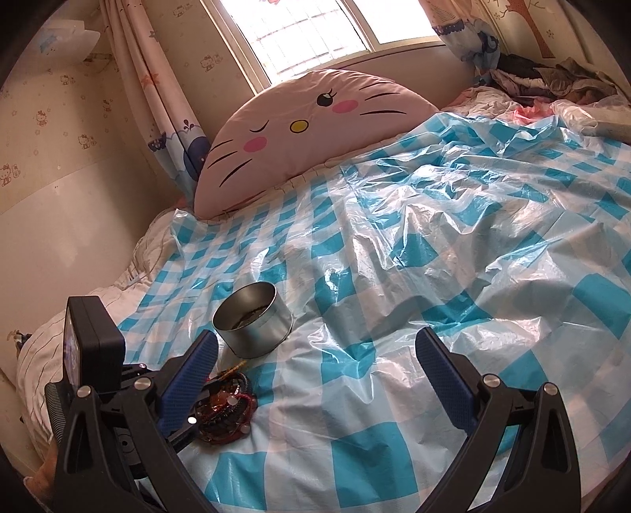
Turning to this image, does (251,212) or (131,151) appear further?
(131,151)

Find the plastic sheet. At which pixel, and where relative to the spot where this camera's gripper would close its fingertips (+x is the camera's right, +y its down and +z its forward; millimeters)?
(394, 276), offset (84, -24, 128)

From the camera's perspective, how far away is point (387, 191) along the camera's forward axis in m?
0.496

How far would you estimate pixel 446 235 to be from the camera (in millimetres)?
261

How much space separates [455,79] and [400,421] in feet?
4.798

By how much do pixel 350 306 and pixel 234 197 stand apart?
0.869 m

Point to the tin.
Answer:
(252, 323)

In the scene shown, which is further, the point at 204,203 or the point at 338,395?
the point at 204,203

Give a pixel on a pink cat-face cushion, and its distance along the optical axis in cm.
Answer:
(315, 133), 83.4 cm

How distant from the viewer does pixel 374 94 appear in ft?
2.489

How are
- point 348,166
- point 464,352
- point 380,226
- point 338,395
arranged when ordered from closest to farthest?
point 464,352
point 338,395
point 380,226
point 348,166

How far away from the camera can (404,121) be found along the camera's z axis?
753 millimetres

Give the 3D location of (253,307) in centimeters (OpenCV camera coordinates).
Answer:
(-9.5, 6.4, 35.4)

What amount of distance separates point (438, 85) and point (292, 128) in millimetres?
818

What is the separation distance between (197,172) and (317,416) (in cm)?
115.2

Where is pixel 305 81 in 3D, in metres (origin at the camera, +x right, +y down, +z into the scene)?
(-0.051, -0.773, 0.812)

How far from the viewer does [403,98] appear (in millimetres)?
742

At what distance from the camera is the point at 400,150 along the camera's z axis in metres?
0.646

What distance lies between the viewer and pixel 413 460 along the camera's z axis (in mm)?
104

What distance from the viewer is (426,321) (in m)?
0.215
